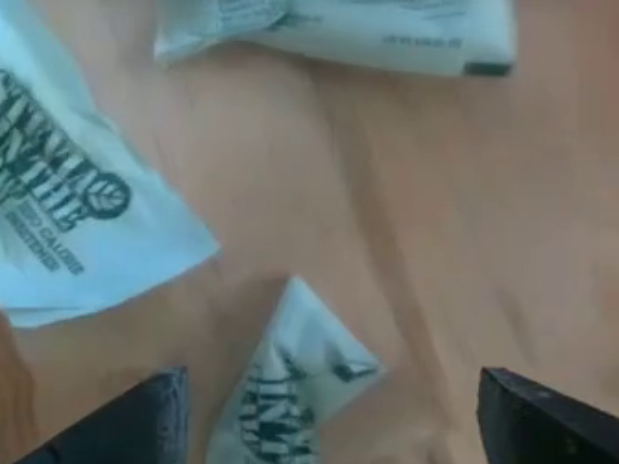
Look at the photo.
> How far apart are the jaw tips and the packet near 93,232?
5.1 centimetres
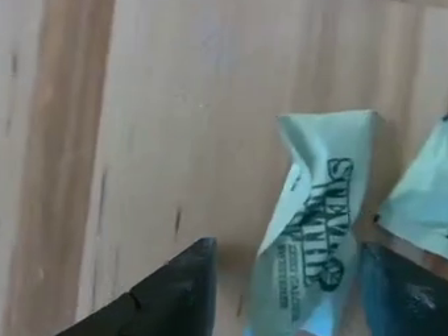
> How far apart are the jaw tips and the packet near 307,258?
0.8 centimetres
